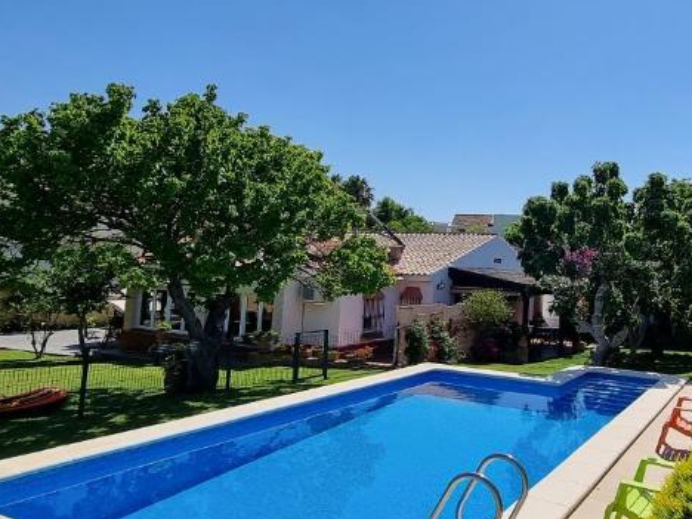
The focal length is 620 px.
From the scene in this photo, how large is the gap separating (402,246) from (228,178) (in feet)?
70.0

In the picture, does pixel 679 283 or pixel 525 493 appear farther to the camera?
pixel 679 283

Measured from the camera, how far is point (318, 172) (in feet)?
60.8

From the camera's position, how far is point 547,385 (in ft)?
61.9

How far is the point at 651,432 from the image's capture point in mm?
12345

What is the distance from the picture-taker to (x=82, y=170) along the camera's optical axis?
49.7ft

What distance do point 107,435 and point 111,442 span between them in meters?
2.06

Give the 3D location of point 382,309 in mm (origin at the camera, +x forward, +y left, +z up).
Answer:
(32520, -2270, -2507)

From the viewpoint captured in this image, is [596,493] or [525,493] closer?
[525,493]

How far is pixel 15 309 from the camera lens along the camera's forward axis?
35447mm

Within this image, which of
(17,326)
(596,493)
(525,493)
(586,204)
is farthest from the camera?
(17,326)

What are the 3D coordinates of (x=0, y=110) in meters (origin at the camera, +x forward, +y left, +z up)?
(15.75, 7.44, 3.48)

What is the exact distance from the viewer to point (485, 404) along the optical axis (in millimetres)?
18040

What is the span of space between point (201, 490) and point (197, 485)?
0.75ft

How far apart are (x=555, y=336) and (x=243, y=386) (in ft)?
54.6

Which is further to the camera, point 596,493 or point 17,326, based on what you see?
point 17,326

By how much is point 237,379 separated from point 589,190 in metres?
14.2

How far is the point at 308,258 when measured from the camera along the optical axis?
18939 millimetres

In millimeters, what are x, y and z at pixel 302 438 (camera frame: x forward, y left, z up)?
(15272, 757, -4083)

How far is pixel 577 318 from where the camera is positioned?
75.2 feet

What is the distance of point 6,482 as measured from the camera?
11113 millimetres

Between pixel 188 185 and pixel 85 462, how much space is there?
21.2ft

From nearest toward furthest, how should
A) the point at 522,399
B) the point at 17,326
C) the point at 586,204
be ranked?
the point at 522,399 → the point at 586,204 → the point at 17,326
